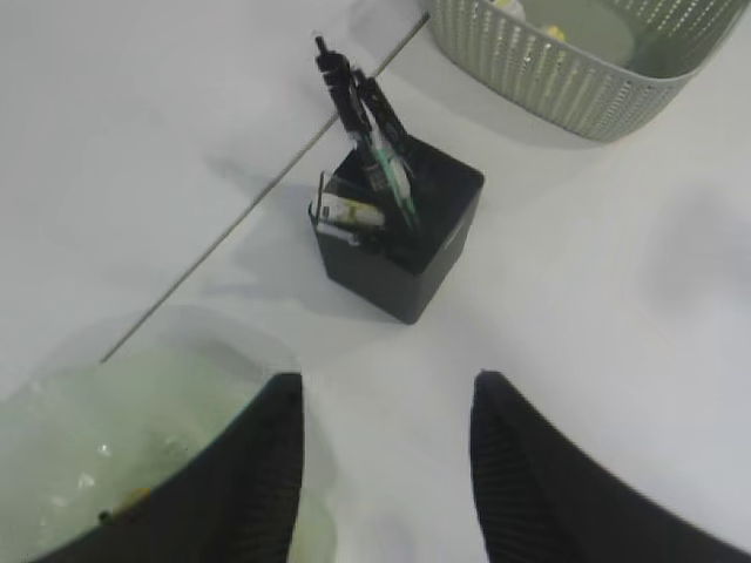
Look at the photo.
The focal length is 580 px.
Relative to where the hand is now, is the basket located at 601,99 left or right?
right
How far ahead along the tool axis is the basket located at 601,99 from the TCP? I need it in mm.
304
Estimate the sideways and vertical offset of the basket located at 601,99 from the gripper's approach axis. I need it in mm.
147 right, 34 up
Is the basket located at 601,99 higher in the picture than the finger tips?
yes
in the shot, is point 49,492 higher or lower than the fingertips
lower
